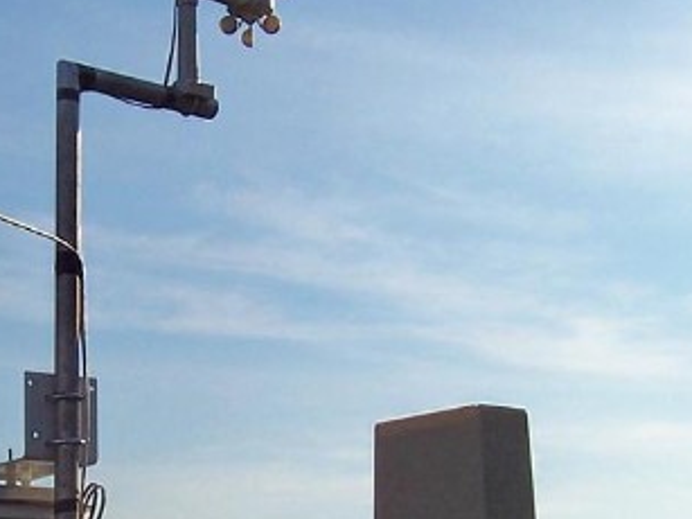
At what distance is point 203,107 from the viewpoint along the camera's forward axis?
4244mm

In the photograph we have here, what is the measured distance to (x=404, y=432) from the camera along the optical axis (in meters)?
3.63

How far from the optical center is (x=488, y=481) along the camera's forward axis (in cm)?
345

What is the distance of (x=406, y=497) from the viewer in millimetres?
3558

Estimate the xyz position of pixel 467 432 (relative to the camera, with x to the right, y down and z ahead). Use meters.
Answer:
(0.24, 0.35, 3.49)

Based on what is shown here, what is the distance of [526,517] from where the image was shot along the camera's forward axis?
348cm

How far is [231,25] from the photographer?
4444 millimetres

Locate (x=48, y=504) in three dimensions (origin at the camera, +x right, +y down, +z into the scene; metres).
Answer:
(-0.70, 0.58, 4.00)

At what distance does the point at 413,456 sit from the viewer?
358 cm

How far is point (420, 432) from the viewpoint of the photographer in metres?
3.60

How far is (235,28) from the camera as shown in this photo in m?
4.45
